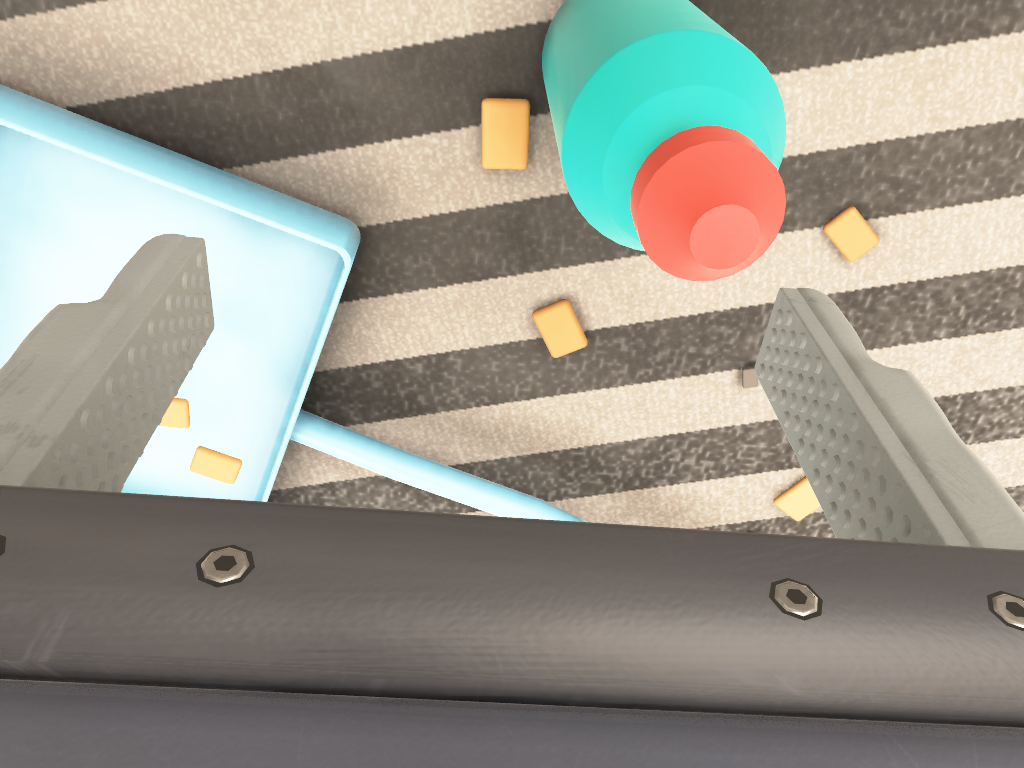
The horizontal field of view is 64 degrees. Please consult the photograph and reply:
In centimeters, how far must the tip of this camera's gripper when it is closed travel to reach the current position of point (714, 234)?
5.8

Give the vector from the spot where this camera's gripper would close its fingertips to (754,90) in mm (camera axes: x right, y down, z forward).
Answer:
(68, -63, 55)

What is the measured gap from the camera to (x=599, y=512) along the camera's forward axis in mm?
480

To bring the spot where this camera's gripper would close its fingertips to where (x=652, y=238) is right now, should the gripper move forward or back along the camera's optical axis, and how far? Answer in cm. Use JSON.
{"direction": "forward", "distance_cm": 3.5}

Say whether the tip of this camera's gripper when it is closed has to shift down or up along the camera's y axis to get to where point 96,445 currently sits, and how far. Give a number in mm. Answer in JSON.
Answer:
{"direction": "down", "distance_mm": 24}

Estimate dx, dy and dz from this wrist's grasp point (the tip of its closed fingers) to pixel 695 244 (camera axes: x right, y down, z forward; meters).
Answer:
(0.046, -0.017, 0.024)

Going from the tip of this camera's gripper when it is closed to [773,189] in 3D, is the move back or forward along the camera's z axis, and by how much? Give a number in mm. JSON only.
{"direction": "forward", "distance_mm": 28}

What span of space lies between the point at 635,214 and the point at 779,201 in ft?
0.111

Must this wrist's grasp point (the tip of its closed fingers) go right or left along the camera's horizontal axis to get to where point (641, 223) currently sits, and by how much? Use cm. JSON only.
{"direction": "right", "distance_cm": 3.5}

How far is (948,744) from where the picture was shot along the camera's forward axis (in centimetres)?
6.2

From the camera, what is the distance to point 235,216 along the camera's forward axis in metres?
0.372

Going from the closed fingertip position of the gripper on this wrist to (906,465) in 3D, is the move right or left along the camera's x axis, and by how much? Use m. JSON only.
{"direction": "right", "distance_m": 0.059}

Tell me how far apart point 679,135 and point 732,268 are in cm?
3.5

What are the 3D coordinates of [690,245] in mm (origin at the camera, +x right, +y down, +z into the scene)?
(41, -32, 187)

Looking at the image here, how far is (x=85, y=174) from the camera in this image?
1.180 ft

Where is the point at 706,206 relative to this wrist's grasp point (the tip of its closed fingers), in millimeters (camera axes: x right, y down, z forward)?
(47, -24, 20)

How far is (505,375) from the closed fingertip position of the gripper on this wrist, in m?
0.263

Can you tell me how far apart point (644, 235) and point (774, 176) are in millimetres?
33

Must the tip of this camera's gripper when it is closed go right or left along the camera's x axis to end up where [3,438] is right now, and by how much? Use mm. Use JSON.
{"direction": "left", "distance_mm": 58}

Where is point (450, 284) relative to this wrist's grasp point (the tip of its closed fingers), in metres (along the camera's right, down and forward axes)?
(-0.026, -0.033, 0.233)
